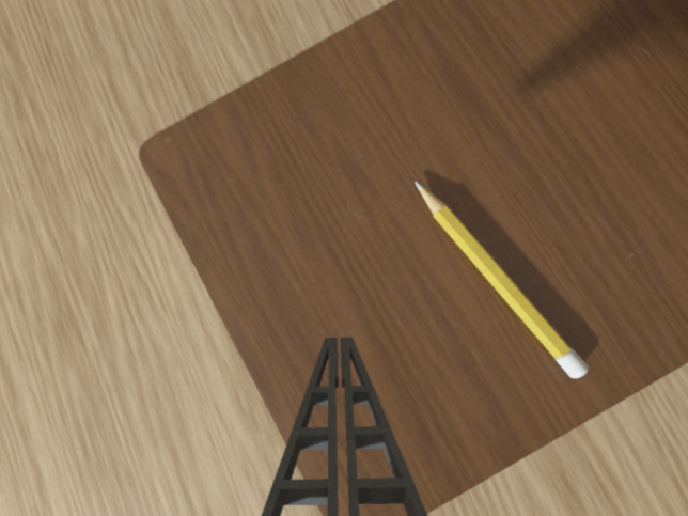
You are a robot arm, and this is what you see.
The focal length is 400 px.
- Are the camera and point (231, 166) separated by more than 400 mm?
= no
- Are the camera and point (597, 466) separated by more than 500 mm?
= no
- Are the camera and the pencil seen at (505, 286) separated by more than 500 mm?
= no
